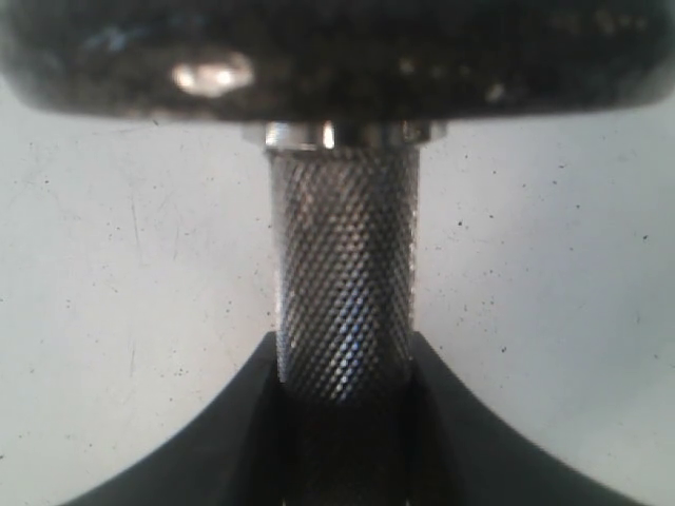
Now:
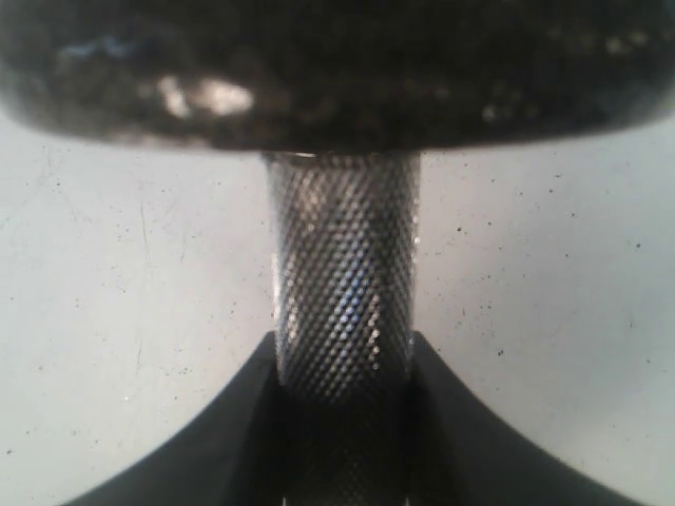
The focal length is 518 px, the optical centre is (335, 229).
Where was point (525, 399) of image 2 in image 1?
[529, 396]
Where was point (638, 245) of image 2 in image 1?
[645, 237]
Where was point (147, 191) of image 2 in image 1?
[138, 188]
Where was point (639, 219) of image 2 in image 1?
[645, 211]
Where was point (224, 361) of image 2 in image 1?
[220, 361]
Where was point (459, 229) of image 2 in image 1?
[460, 223]
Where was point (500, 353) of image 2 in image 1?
[503, 350]
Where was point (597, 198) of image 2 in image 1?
[602, 189]
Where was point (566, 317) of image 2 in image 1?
[571, 312]
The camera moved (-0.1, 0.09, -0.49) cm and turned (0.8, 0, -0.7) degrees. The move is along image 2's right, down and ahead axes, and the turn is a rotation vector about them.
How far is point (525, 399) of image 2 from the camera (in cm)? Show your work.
Match in image 1: (529, 396)
Lens distortion: small
With the camera's turn undone = (529, 396) rotated by (-0.8, 0, 0.7) degrees = (528, 406)
Parallax in y = 406 − 399 = 7 px, too small to triangulate
Estimated depth ≈ 17.3 cm
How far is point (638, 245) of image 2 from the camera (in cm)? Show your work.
Match in image 1: (645, 237)
Lens distortion: small
With the camera's turn undone = (645, 237) rotated by (-0.8, 0, 0.7) degrees = (645, 248)
Parallax in x = 645 − 638 = 7 px, too small to triangulate
Estimated depth ≈ 17.6 cm
